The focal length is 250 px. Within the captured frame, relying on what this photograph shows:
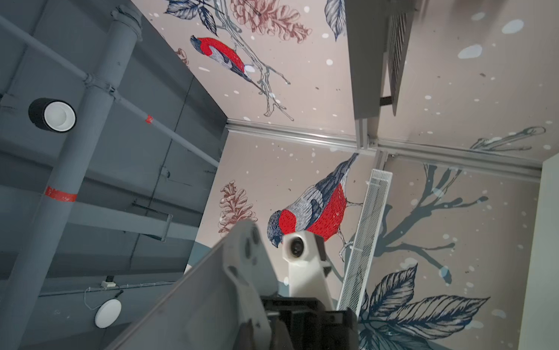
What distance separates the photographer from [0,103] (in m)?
1.694

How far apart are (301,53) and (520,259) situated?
70.9cm

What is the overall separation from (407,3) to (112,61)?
1.929 meters

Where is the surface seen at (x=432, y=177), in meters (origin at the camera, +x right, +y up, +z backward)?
(0.440, -0.008, -0.774)

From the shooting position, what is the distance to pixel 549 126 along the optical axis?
561mm

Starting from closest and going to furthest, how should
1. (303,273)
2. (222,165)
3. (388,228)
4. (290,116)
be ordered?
(303,273) < (388,228) < (290,116) < (222,165)

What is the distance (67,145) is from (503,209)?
208.6cm

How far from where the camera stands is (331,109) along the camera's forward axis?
2.463 ft

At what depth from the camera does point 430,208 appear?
2.469 ft

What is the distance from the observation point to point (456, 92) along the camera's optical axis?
56.2 centimetres

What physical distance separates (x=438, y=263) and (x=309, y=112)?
532mm

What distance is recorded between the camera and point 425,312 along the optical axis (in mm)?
685

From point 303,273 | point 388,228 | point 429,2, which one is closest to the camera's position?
point 303,273

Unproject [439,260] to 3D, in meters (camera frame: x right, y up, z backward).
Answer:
(0.429, -0.216, -0.710)

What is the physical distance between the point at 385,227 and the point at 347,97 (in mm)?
372

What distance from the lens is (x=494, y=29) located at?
0.422 meters

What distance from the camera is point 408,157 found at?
80.4 cm

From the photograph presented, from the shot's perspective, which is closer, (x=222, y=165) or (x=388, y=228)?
(x=388, y=228)

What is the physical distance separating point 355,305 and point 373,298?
0.232ft

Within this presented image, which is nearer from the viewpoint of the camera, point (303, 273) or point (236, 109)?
point (303, 273)

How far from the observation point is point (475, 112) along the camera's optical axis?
59.8 centimetres

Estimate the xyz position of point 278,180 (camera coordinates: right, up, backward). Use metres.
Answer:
(-0.007, -0.019, -0.919)
